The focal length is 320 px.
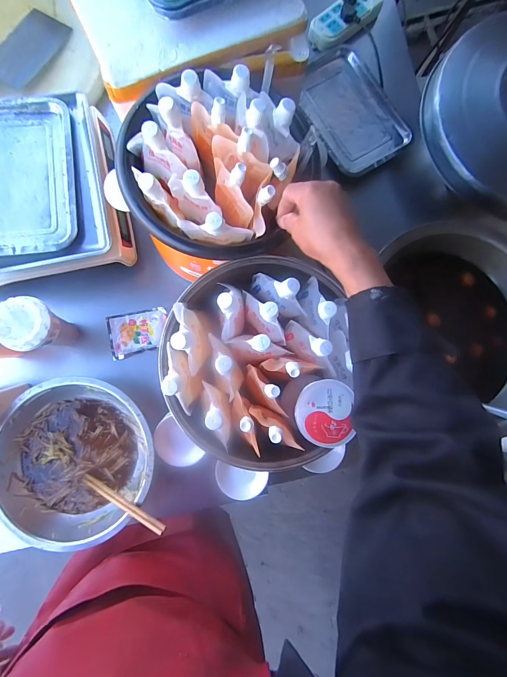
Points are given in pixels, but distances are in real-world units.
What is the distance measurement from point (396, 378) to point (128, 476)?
0.519 metres

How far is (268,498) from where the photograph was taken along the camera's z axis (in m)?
1.267

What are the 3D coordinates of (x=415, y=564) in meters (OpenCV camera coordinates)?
(0.116, 0.162, 0.231)

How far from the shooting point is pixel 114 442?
24.15 inches

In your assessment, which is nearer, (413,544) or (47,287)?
(413,544)

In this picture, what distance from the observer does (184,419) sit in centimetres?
46.1

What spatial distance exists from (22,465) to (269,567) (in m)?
1.025

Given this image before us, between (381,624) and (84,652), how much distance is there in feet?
0.891

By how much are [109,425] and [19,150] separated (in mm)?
522

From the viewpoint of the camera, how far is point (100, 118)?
2.065 feet

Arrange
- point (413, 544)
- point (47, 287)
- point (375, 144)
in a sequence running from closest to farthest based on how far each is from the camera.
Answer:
point (413, 544), point (47, 287), point (375, 144)

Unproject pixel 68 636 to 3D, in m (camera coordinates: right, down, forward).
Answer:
(-0.193, 0.309, 0.336)

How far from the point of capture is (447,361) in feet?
1.024

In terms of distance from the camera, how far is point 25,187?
0.568 metres

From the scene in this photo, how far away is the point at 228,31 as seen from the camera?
47.8cm

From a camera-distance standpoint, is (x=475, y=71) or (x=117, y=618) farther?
(x=475, y=71)

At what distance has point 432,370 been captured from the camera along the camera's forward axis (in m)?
0.304

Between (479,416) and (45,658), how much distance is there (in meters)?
0.466

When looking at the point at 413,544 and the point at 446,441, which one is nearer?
the point at 413,544

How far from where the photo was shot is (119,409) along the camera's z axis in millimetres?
612

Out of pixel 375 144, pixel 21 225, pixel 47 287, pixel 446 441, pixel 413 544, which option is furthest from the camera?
pixel 375 144

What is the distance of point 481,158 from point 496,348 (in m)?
0.356

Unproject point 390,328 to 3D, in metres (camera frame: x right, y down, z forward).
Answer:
(0.132, -0.010, 0.312)
